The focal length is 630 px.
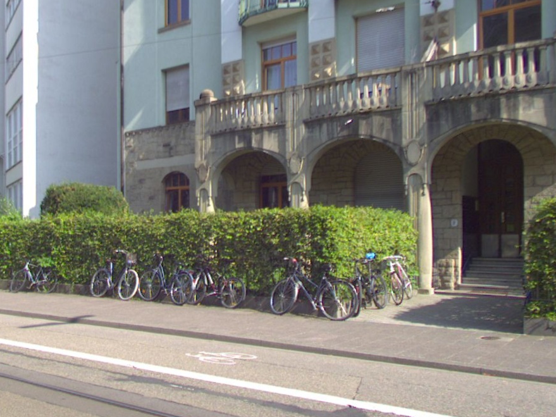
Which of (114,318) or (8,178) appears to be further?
(8,178)

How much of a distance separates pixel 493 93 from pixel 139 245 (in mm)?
8201

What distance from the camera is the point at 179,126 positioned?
21444mm

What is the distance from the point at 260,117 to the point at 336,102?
2.29 meters

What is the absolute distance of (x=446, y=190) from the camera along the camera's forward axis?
1641 centimetres

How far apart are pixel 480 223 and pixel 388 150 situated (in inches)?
118

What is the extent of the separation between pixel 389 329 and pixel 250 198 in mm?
9594

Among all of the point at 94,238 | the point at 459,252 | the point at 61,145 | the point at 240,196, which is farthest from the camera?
the point at 61,145

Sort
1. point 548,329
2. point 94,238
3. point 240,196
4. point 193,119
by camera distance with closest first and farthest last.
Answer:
point 548,329 < point 94,238 < point 240,196 < point 193,119

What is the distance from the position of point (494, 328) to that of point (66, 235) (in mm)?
10212

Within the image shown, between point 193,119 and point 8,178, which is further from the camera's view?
point 8,178

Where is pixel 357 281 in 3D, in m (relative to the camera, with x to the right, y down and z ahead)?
(1.40, 1.29, 11.92)

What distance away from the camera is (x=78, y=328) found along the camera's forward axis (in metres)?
10.7

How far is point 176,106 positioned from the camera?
22051mm

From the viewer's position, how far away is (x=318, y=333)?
10122 millimetres

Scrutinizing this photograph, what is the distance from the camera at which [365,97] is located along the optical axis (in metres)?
15.9

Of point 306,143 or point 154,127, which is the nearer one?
point 306,143

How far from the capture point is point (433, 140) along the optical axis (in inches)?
594

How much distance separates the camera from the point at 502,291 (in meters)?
15.5

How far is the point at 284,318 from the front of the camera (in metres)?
11.4

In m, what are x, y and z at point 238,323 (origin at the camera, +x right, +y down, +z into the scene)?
(-0.68, 1.93, 10.92)

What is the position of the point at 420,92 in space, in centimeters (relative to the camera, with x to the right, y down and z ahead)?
(312, -254, 1525)

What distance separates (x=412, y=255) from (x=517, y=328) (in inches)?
179
